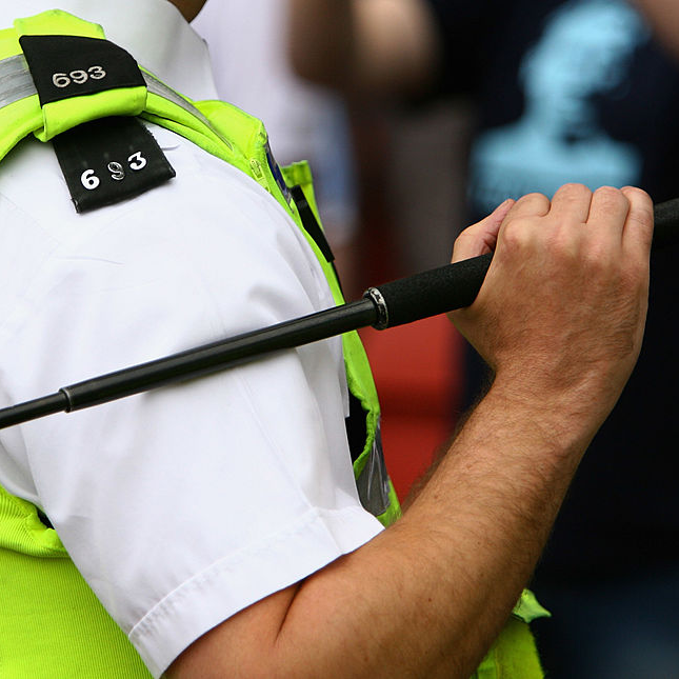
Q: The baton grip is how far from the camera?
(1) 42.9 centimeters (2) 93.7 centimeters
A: (2)
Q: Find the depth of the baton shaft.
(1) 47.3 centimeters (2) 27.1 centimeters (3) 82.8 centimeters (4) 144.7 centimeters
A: (3)
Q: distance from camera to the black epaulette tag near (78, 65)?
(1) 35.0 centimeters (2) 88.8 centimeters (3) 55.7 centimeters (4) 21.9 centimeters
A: (2)
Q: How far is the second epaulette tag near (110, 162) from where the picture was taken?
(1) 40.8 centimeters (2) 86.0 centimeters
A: (2)
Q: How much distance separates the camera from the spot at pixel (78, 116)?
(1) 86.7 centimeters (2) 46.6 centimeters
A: (1)
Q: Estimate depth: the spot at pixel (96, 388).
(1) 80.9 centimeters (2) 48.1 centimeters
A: (1)
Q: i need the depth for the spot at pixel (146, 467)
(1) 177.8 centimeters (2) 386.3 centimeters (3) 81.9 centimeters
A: (3)
